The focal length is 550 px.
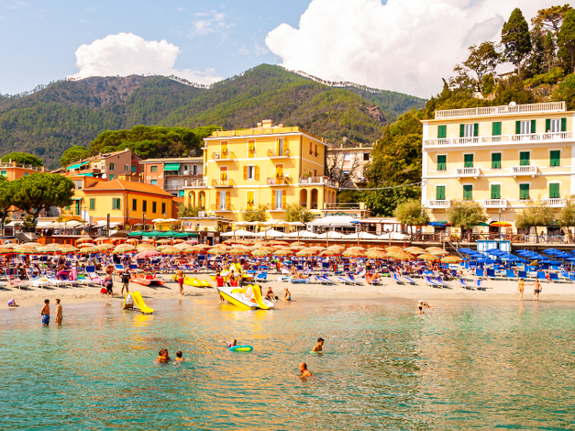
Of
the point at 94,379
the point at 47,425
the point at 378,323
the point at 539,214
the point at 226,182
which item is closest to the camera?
the point at 47,425

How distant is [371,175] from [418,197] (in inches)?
309

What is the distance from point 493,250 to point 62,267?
29.4 metres

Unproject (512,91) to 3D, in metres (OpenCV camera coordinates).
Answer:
(22.28, -12.41, 57.28)

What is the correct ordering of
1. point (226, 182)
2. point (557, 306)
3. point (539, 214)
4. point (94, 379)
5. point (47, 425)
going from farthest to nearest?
point (226, 182)
point (539, 214)
point (557, 306)
point (94, 379)
point (47, 425)

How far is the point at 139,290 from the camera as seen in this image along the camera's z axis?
31.2 metres

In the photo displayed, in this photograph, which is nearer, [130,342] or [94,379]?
[94,379]

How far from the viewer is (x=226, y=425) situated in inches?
447

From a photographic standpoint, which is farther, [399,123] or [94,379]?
[399,123]

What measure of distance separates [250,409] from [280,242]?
31974mm

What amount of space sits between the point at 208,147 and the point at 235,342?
150ft

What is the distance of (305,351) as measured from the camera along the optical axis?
1788 cm

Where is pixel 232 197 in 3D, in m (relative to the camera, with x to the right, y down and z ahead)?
(-6.12, -1.96, 59.80)

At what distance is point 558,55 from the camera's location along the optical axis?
217 ft

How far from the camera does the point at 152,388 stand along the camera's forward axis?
1354 cm

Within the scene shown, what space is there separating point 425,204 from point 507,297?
18.0 metres

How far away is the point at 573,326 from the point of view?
24.1 metres

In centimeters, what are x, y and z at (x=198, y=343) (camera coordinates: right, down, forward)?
(-306, 438, 1843)

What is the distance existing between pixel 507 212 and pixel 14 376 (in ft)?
138

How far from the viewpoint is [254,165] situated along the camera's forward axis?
59707 mm

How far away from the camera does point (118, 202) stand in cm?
5807

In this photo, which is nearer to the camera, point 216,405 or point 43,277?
point 216,405

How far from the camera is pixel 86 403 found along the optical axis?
12.2 metres
